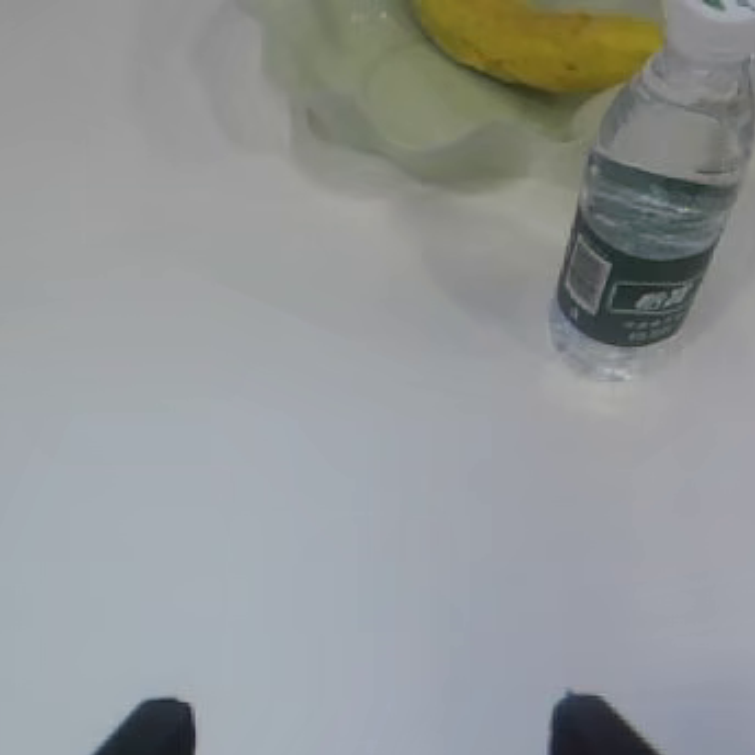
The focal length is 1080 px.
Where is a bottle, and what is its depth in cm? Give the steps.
Position in the image: (657, 207)
Opposite edges: (588, 153), (734, 206)
Apparent size = √((734 − 588)² + (206 − 153)²) = 155 px
True size ≈ 6.0 cm
Depth = focal length × true size ÷ apparent size = 1080 × 6.0 ÷ 155 = 41.8 cm
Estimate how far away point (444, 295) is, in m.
0.529
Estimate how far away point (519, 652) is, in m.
0.429
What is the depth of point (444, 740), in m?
0.411
